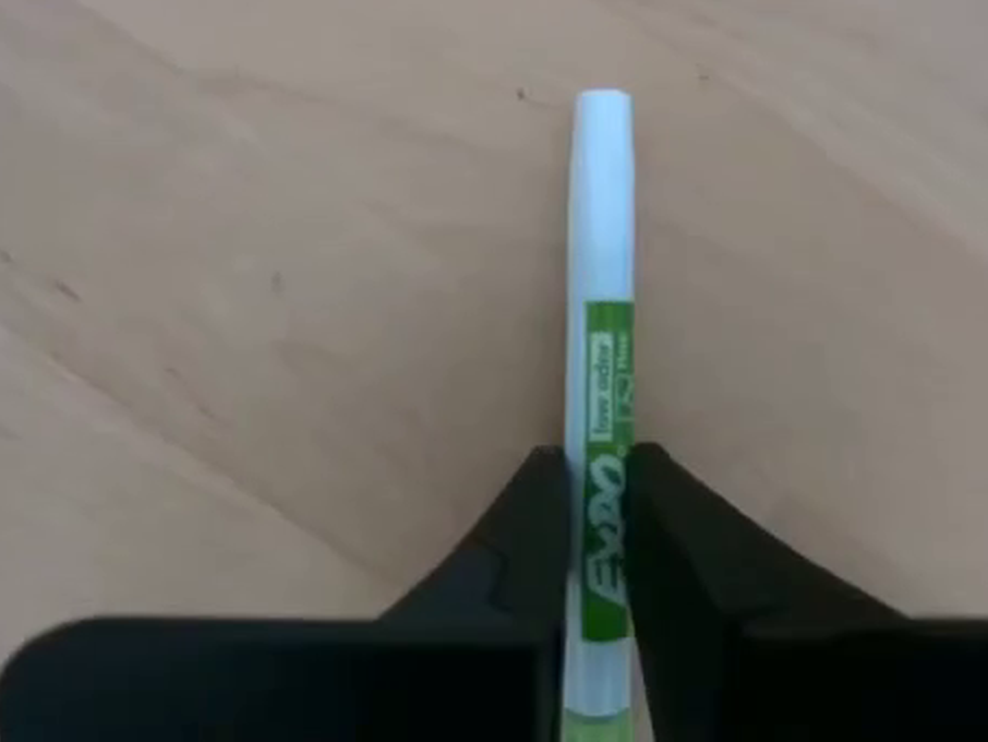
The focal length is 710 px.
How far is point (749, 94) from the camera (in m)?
0.108
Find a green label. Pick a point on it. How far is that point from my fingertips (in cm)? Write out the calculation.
Where the fingertips would meet: at (585, 474), depth ≈ 10.9 cm
Green label: at (607, 481), depth ≈ 9.9 cm
Forward = object depth − fingertip depth = 9.9 − 10.9 = -1.0 cm
Right of the fingertips ≈ 0.2 cm
Down from the fingertips ≈ -0.1 cm
Distance = √(forward² + right² + down²) = √((-1.0)² + 0.2² + (-0.1)²) = 1.0 cm
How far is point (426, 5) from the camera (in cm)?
10.5
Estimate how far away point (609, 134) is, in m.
0.106
